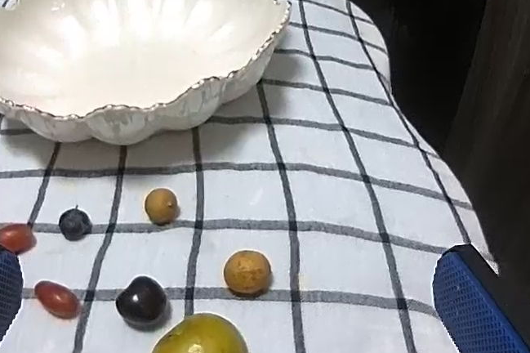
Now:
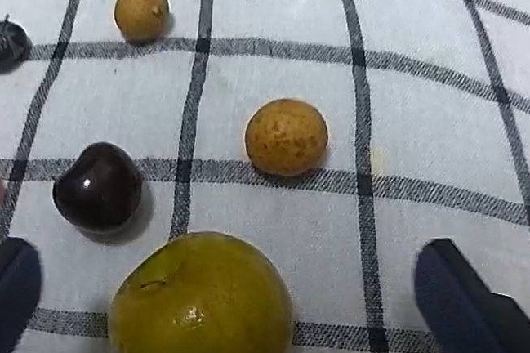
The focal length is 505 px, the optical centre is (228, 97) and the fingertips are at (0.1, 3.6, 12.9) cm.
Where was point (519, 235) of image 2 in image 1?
[391, 315]
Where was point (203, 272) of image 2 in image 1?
[200, 328]
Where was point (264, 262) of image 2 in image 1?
[234, 328]
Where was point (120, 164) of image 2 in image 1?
[153, 288]
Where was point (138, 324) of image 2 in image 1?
out of view
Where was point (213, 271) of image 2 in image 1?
[206, 327]
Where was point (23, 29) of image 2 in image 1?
[87, 214]
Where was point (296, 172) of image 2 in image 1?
[252, 290]
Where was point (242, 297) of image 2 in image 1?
[222, 339]
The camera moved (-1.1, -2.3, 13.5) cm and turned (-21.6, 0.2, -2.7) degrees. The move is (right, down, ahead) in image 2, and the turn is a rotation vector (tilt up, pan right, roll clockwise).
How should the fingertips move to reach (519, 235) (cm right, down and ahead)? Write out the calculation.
Match in image 1: (391, 315)
Lens distortion: too large to triangulate
Depth ≈ 14.6 cm
Right of the camera ≈ 9.9 cm
Down from the camera ≈ 4.7 cm
Offset = (right, down, depth) - fingertips = (9.9, 4.7, 14.6) - (0.1, 3.6, 12.9) = (9.8, 1.1, 1.7) cm
Between the fingers? no
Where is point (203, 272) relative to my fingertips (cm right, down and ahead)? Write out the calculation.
Match in image 1: (200, 328)
Lens distortion: too large to triangulate
Depth ≈ 11.5 cm
Right of the camera ≈ -0.6 cm
Down from the camera ≈ 4.2 cm
Offset = (right, down, depth) - fingertips = (-0.6, 4.2, 11.5) - (0.1, 3.6, 12.9) = (-0.7, 0.6, -1.4) cm
Between the fingers? yes
